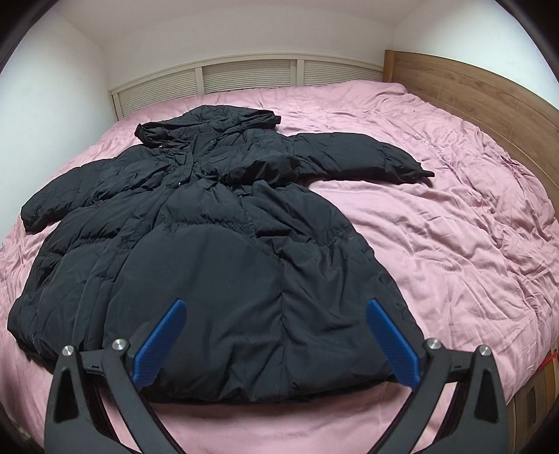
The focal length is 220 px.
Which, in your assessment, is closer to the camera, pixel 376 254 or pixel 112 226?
pixel 112 226

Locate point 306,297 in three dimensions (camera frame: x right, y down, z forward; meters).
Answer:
(0.027, 0.055, 0.186)

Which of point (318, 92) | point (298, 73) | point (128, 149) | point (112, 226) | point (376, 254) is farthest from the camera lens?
point (298, 73)

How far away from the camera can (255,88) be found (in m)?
1.12

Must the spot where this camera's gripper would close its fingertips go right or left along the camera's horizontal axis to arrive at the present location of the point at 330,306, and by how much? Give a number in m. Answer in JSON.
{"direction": "right", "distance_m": 0.047}

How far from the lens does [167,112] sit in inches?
38.00

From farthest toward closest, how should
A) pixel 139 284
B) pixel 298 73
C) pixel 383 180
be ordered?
1. pixel 298 73
2. pixel 383 180
3. pixel 139 284

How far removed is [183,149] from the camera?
469 millimetres

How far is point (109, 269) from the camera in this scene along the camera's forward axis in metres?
0.16

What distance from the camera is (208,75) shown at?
1208mm

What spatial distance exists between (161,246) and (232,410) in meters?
0.17

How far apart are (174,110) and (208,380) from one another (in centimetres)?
129.7

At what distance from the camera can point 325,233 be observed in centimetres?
27.6

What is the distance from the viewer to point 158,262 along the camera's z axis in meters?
0.17

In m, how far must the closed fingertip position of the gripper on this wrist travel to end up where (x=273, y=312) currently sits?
0.06

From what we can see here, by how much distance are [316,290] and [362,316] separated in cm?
5.2

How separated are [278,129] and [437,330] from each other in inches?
26.84

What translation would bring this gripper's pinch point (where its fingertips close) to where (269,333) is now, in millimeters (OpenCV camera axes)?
(-6, 45, 37)

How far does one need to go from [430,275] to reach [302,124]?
24.89 inches

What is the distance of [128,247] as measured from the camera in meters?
0.20

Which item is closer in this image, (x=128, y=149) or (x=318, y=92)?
(x=128, y=149)

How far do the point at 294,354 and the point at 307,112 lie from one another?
90.3 cm

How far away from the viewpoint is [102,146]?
66.2 cm

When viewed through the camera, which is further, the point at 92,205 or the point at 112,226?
the point at 92,205

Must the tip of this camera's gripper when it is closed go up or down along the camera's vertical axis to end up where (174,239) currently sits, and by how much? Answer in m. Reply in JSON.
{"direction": "up", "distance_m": 0.033}

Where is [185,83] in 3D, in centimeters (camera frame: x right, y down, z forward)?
(-67.6, -113.4, 120.5)

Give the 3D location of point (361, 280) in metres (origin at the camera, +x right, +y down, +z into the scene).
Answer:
(0.082, 0.044, 0.192)
